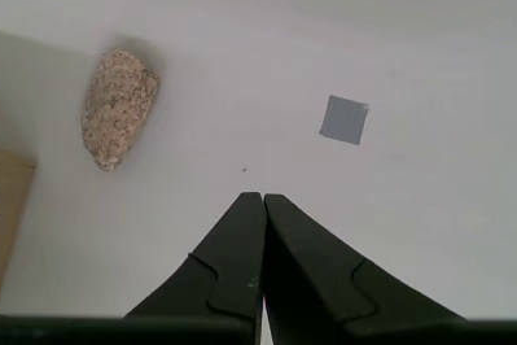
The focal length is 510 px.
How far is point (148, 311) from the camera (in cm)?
5.9
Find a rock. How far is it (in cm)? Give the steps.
Position in the image: (123, 87)
Opposite edges: (94, 158), (136, 58)
Span in pixels = √((136 - 94)² + (158 - 58)²) = 108 px
Physical span ≈ 6.5 cm
Distance from the camera = focal length · physical span / span in pixels = 510 · 6.5 / 108 = 30.7 cm
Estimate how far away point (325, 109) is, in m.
0.310
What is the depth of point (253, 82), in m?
0.314
